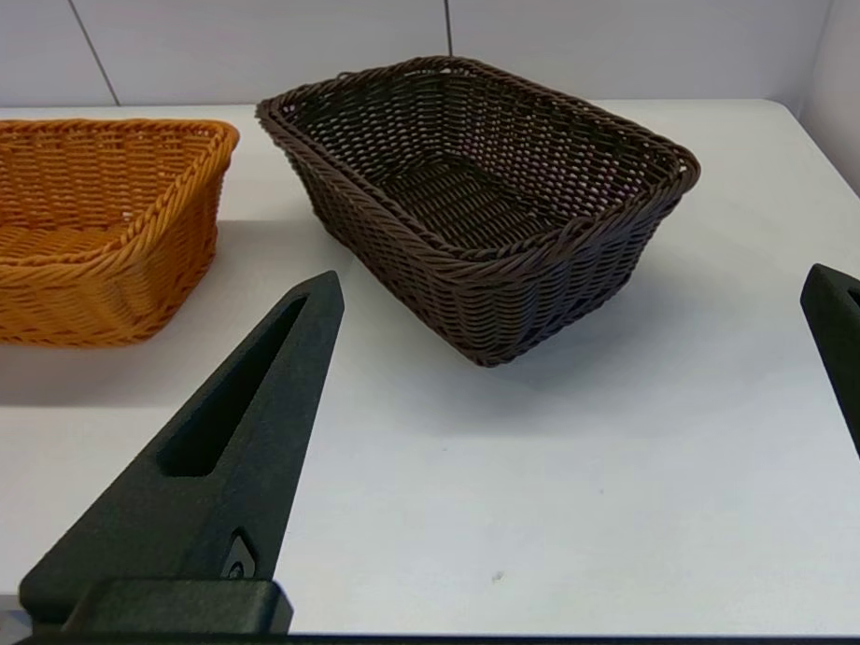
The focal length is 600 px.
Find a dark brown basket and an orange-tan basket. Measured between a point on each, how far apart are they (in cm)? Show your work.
Dark brown basket: pixel (496, 193), depth ≈ 52.4 cm
Orange-tan basket: pixel (68, 203), depth ≈ 48.7 cm
Difference across the image ≈ 34.8 cm
Depth difference = 52.4 - 48.7 = 3.7 cm
Total distance = √(difference across the image² + depth difference²) = √(34.8² + 3.7²) = 35.0 cm
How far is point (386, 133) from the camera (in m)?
0.535
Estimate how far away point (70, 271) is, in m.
0.341
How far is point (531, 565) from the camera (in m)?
0.286
